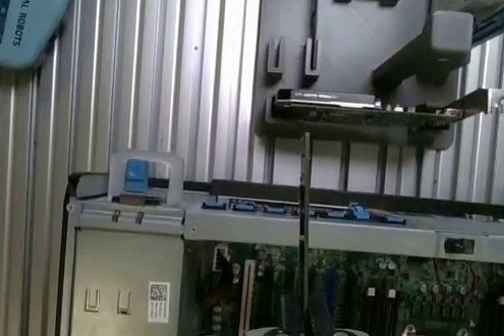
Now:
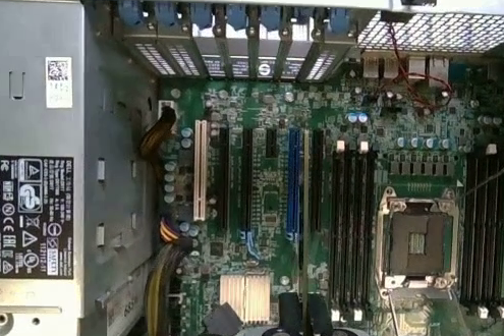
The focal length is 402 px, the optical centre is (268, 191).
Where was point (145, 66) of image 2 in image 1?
hidden
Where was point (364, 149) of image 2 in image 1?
[391, 296]
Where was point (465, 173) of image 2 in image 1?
[478, 316]
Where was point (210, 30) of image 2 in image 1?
hidden
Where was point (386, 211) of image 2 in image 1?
out of view
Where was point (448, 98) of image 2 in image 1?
hidden
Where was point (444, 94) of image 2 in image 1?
hidden
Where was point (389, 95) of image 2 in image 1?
hidden
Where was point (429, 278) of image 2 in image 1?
out of view
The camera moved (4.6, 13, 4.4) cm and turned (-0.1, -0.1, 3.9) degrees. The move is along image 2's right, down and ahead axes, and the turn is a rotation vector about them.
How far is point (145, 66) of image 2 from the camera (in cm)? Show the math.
In image 1: hidden, so can't triangulate
Depth ≈ 31.5 cm
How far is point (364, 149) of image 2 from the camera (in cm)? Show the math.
In image 1: (391, 296)
Lens distortion: small
With the camera's turn undone = (391, 296) rotated by (0.1, 0.1, -3.9) degrees = (399, 287)
Disparity in y = 287 - 149 = 138 px
Pixels from centre = 287 - 191 = 96 px
Depth = (focal length × move down - pixels from centre × move ahead) / disparity = (402 × 13 - 96 × 4.4) / 138 = (5226 - 422.4) / 138 = 4803.6 / 138 = 34.8 cm
